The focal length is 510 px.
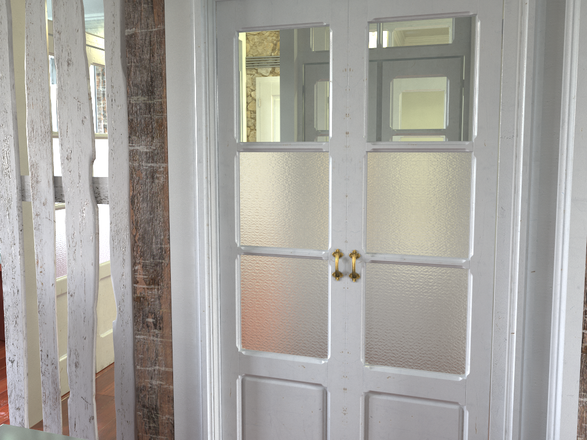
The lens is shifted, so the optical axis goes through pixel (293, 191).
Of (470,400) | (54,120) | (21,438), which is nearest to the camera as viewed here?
(21,438)

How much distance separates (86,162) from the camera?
219 centimetres

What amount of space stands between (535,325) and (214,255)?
1188 millimetres

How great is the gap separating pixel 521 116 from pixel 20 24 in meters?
2.46

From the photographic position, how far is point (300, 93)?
75.4 inches

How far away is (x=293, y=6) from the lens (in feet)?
6.16

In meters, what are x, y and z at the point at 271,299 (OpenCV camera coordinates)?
(-0.09, 0.43, 2.02)

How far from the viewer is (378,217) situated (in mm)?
1872

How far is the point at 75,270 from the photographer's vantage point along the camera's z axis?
2256 millimetres

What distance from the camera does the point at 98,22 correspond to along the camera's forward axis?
3378mm

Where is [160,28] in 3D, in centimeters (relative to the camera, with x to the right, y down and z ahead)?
(-52, -64, 199)

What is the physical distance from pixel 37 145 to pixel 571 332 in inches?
86.7

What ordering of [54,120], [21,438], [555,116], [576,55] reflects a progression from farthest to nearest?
[54,120] → [555,116] → [576,55] → [21,438]

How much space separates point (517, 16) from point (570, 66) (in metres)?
0.25

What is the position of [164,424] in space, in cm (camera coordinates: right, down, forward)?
(-54, 98, 214)

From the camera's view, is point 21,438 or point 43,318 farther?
point 43,318

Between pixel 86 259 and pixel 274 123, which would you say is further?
pixel 86 259

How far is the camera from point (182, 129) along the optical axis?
2.00 m

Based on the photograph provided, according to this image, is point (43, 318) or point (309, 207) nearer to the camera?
point (309, 207)

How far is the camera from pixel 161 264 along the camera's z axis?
208 centimetres

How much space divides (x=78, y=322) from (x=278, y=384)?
37.5 inches

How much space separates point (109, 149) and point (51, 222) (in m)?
0.45

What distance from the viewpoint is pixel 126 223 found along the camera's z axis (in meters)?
2.16
